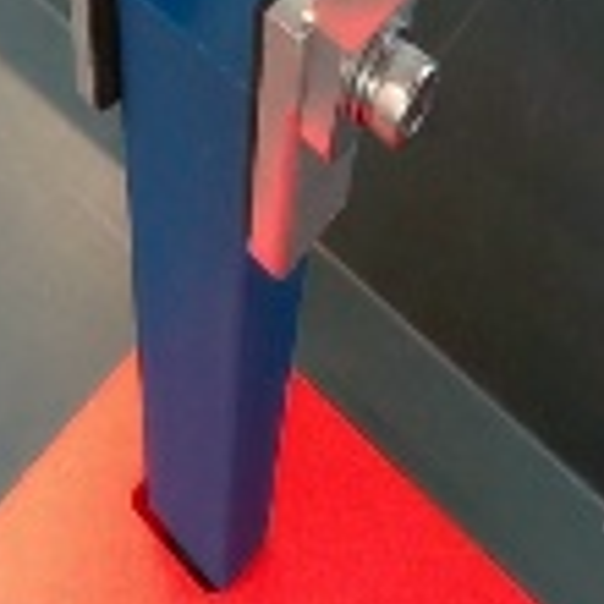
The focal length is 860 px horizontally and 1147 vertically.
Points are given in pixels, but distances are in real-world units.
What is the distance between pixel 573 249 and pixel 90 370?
0.580 ft

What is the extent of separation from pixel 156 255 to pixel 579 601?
0.661 feet

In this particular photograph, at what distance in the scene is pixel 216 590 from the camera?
24.5 centimetres

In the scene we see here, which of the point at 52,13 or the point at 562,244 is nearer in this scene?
the point at 562,244

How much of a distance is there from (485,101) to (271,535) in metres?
0.13

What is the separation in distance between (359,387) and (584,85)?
11.4 cm

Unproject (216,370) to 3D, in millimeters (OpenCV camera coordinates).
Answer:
(-18, 10, 174)

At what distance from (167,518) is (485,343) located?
0.470 feet

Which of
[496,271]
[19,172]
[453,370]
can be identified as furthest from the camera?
[19,172]

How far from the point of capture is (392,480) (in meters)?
0.27

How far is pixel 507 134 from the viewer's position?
298mm

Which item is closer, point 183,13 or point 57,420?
point 183,13

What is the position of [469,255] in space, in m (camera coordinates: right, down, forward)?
(0.059, -0.013, 0.322)

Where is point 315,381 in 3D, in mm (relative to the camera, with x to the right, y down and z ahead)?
(4, 23, 335)

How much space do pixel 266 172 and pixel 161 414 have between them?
8.9cm

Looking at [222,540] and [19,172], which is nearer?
[222,540]

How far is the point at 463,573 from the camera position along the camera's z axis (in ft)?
0.83

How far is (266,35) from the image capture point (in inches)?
4.48

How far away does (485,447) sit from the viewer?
0.33 m

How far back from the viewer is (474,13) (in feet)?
0.95

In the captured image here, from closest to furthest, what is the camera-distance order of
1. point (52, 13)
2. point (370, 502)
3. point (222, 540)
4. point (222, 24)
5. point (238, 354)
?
1. point (222, 24)
2. point (238, 354)
3. point (222, 540)
4. point (370, 502)
5. point (52, 13)

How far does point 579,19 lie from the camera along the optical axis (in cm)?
27.1

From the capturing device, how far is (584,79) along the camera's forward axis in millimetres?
276
